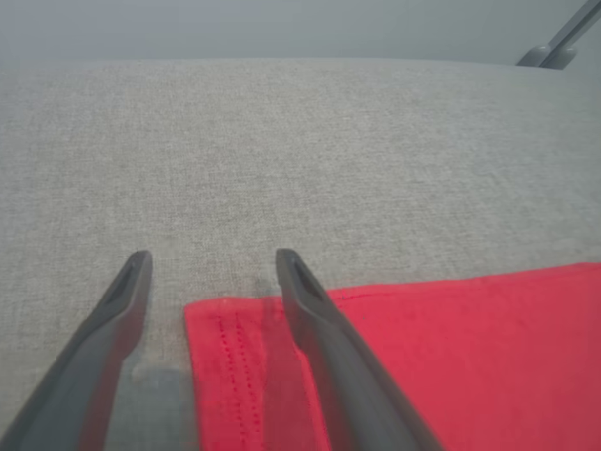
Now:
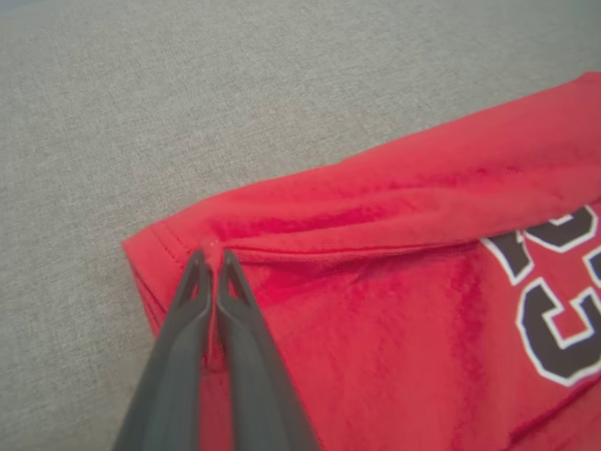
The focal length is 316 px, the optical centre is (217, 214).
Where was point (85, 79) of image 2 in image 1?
[199, 220]
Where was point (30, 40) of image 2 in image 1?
[141, 131]
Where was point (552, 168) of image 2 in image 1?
out of view
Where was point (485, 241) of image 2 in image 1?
out of view
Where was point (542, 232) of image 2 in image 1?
out of view
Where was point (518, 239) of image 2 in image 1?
out of view
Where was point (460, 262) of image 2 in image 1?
out of view
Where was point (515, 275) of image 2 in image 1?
out of view
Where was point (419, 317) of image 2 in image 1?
out of view
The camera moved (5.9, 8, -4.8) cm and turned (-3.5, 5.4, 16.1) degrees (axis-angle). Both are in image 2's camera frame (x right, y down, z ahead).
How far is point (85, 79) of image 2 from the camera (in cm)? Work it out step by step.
Same point in image 1: (199, 220)
Lens distortion: small
Corrected for the turn = (199, 220) rotated by (3.5, -5.4, -16.1) degrees = (169, 210)
Shift in y = 210 - 79 = 131 px
Pixels from centre = 210 - 214 = -4 px
Depth = (focal length * move down - pixels from centre * move ahead) / shift = (316 * 8 - (-4) * (-4.8)) / 131 = (2528 - 19.2) / 131 = 2508.8 / 131 = 19.2 cm
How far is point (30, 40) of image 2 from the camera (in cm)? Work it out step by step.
Same point in image 1: (141, 131)
Lens distortion: small
Corrected for the turn = (141, 131) rotated by (3.5, -5.4, -16.1) degrees = (83, 137)
Shift in y = 137 - 40 = 97 px
Pixels from centre = 137 - 214 = -77 px
Depth = (focal length * move down - pixels from centre * move ahead) / shift = (316 * 8 - (-77) * (-4.8)) / 97 = (2528 - 369.6) / 97 = 2158.4 / 97 = 22.3 cm
